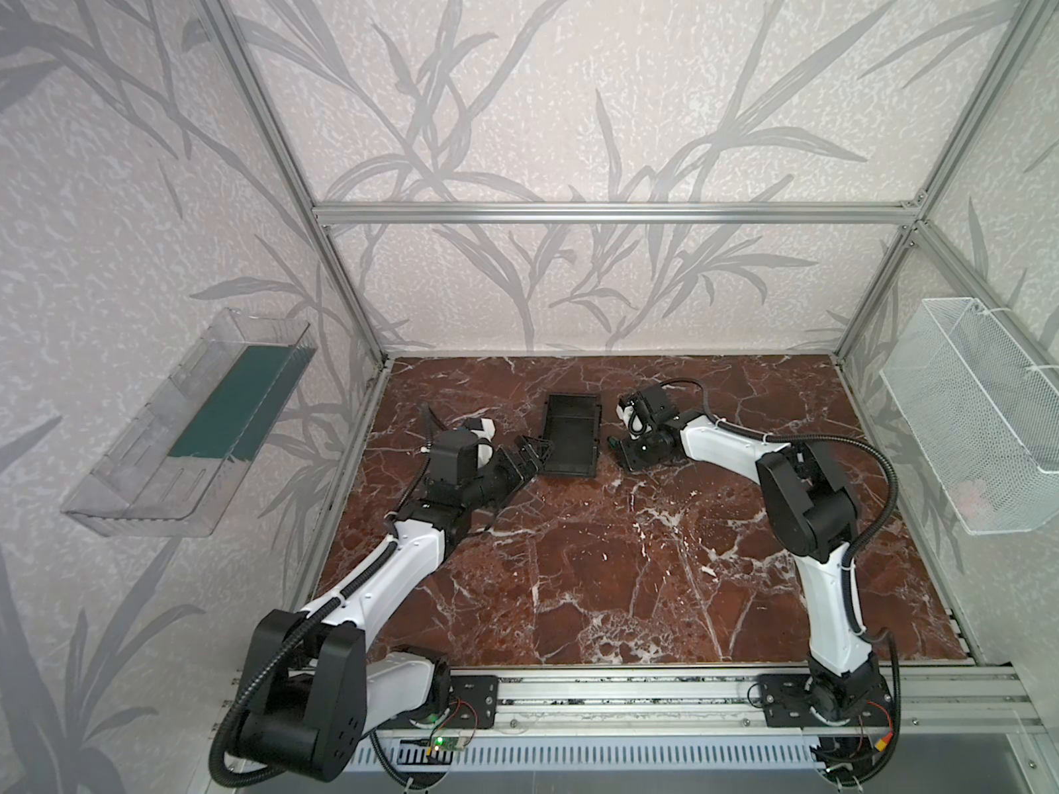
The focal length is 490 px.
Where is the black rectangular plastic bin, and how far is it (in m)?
(549, 454), 0.804 m
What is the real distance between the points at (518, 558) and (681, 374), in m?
0.589
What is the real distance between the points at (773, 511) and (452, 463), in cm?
41.5
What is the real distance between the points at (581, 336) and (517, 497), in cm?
45.6
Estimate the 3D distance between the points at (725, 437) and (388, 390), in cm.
83.2
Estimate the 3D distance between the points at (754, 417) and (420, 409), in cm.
77.2
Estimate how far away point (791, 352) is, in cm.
126.1
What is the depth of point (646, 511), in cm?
96.3
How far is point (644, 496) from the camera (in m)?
0.986
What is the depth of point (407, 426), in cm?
110.0
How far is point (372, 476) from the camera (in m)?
1.017
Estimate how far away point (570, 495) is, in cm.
99.0
